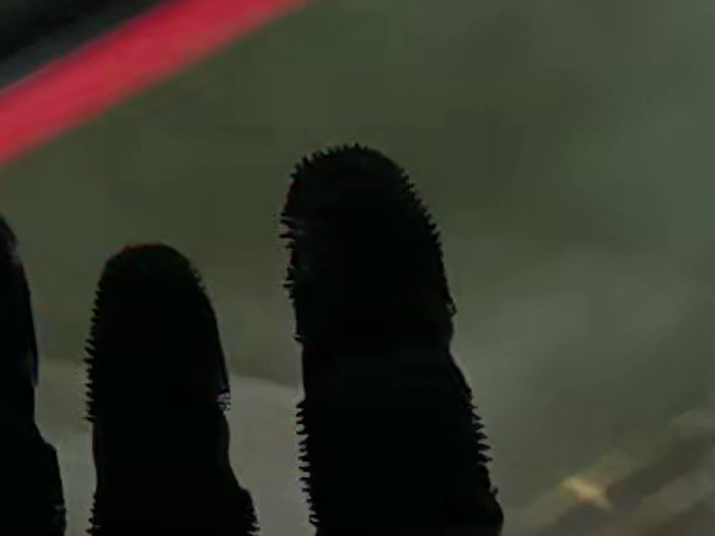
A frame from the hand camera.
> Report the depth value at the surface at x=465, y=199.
70.2 centimeters.
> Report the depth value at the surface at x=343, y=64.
67.4 centimeters.
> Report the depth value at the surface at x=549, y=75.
74.2 centimeters.
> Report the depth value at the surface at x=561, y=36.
75.1 centimeters.
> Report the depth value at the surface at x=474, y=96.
71.6 centimeters.
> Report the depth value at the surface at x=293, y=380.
63.7 centimeters.
